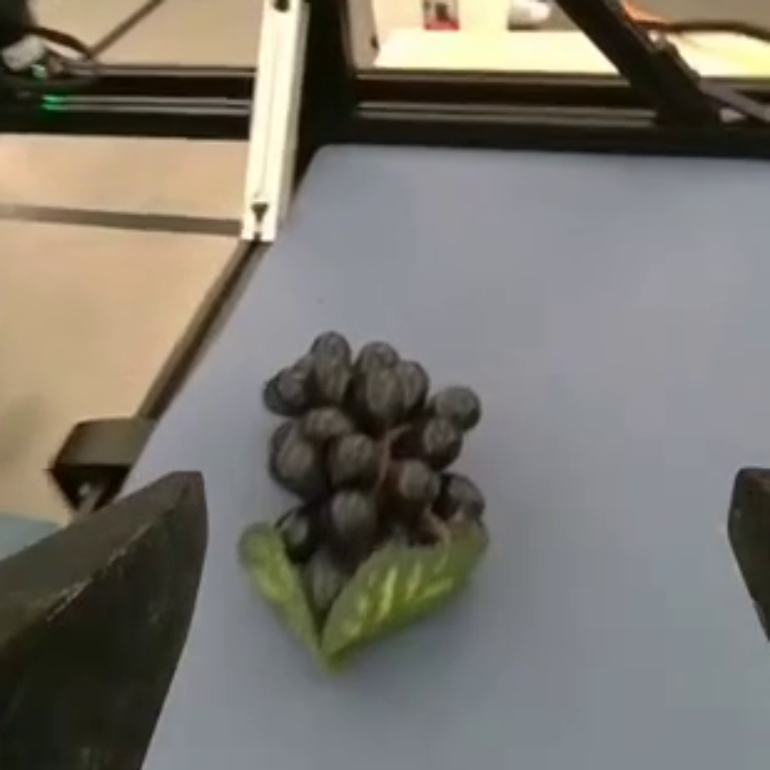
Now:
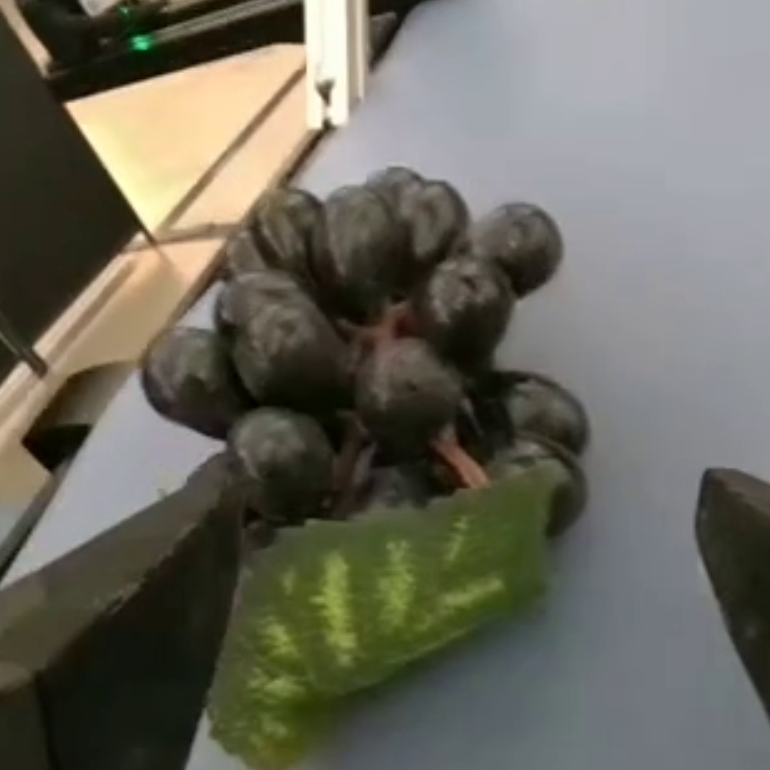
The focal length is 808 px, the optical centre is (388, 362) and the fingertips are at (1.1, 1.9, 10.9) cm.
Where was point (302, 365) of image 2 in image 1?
[367, 468]
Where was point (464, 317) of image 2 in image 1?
[441, 451]
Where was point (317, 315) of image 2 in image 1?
[368, 440]
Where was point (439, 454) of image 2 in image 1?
[426, 520]
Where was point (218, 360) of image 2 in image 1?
[318, 458]
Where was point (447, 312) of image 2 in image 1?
[431, 446]
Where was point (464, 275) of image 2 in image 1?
[441, 427]
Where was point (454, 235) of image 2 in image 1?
[426, 397]
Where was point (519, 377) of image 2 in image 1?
[453, 478]
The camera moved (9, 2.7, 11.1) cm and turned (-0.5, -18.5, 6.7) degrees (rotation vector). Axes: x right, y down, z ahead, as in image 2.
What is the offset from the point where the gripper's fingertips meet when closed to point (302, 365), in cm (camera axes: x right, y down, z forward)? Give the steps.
Match in image 1: (367, 468)
Lens distortion: small
Corrected for the turn = (367, 468) rotated by (0.5, 18.5, -6.7) degrees = (648, 452)
Parallax in x = 648 - 302 = 346 px
Pixels from centre = 648 - 388 = 260 px
Depth = (focal length * move right - pixels from centre * move ahead) / parallax = (808 * 9 - 260 * 11.1) / 346 = (7272 - 2886) / 346 = 4386 / 346 = 12.7 cm
Right of the camera = (x - centre x) * depth / focal length = (302 - 388) * 12.7 / 808 = -1.4 cm
Down from the camera = (y - centre y) * depth / focal length = (365 - 362) * 12.7 / 808 = 0.0 cm
From the fingertips = (right, down, depth) - fingertips = (-1.4, 0.0, 12.7) - (1.1, 1.9, 10.9) = (-2.5, -1.9, 1.8) cm
Between the fingers? no
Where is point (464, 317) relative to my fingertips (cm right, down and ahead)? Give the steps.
Match in image 1: (441, 451)
Lens distortion: small
Corrected for the turn = (441, 451) rotated by (0.5, 18.5, -6.7) degrees = (729, 427)
Parallax in x = 729 - 464 = 265 px
Pixels from centre = 729 - 388 = 341 px
Depth = (focal length * move right - pixels from centre * move ahead) / parallax = (808 * 9 - 341 * 11.1) / 265 = (7272 - 3785.1) / 265 = 3486.9 / 265 = 13.2 cm
Right of the camera = (x - centre x) * depth / focal length = (464 - 388) * 13.2 / 808 = 1.2 cm
Down from the camera = (y - centre y) * depth / focal length = (317 - 362) * 13.2 / 808 = -0.7 cm
From the fingertips = (right, down, depth) - fingertips = (1.2, -0.7, 13.2) - (1.1, 1.9, 10.9) = (0.1, -2.6, 2.3) cm
Between the fingers? no
